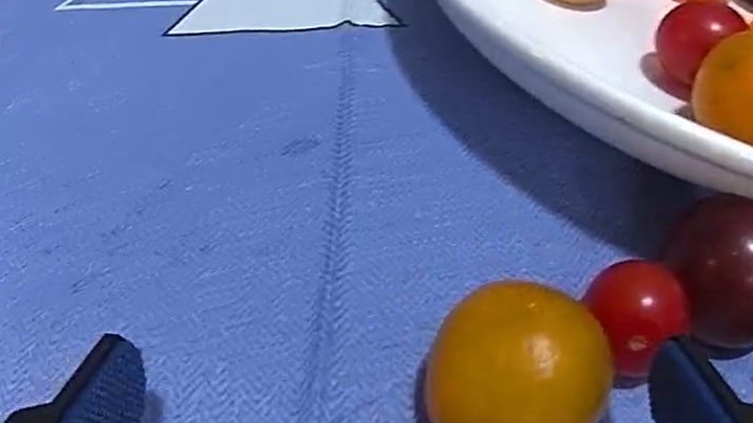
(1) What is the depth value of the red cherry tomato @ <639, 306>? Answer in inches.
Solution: 5.1
